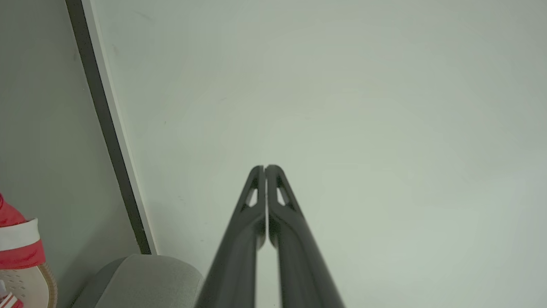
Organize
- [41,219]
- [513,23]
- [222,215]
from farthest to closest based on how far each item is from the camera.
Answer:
[222,215]
[513,23]
[41,219]

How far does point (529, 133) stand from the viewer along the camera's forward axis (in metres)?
0.74

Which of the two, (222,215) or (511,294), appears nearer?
(222,215)

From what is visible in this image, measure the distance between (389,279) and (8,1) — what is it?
1.43 m

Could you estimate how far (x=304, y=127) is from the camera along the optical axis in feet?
2.44

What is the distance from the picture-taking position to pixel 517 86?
2.247 ft

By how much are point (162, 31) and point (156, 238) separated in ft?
2.42

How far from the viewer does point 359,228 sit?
0.92 meters

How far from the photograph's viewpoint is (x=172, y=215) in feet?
2.91

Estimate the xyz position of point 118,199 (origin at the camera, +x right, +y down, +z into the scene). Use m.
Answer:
(-0.528, 0.157, 0.824)

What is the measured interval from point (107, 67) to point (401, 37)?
771 mm

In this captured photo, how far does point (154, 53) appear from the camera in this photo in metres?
0.64

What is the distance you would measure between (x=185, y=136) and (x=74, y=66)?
334 millimetres

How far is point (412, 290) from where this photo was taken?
3.561 ft

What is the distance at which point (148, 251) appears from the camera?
947 mm

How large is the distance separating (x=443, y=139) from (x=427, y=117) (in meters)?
0.09

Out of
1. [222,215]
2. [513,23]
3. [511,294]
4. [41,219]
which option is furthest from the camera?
[511,294]

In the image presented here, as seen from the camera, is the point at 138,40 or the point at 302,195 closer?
the point at 138,40

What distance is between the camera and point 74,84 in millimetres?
614

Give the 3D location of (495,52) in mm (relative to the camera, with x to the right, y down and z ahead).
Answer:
(574, -262, 647)

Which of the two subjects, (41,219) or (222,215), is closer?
(41,219)

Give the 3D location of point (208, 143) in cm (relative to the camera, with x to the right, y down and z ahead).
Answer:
(-19.8, -3.2, 76.0)

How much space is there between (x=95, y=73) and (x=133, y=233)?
589 millimetres
